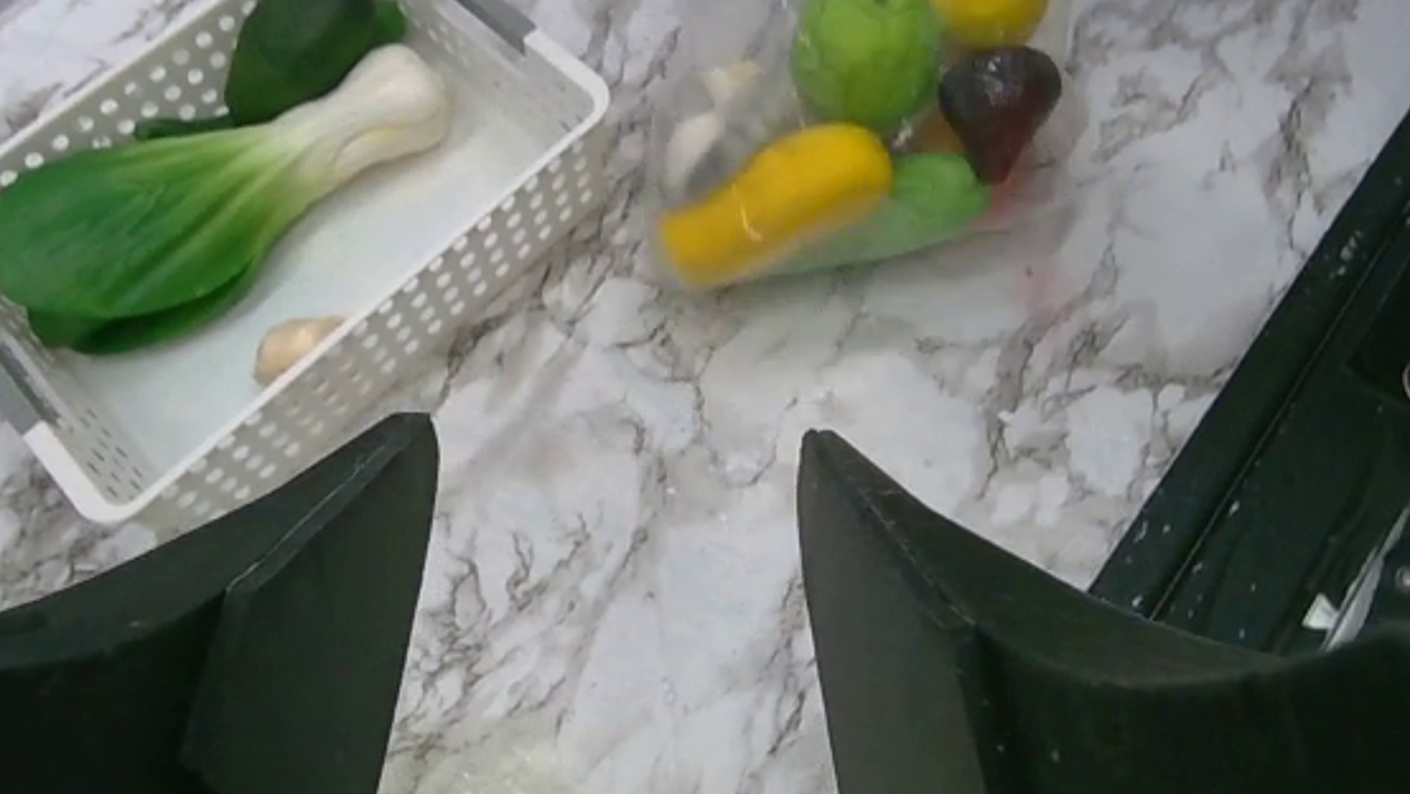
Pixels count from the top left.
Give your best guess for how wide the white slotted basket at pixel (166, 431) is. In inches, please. approx. 11.7 inches
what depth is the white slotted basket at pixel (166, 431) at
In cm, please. approx. 50.3 centimeters
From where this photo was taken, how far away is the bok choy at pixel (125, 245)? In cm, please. approx. 47.8 centimeters
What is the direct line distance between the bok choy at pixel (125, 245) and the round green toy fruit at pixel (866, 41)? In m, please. approx. 0.360 meters
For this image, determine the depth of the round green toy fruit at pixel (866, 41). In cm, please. approx. 42.9 centimeters
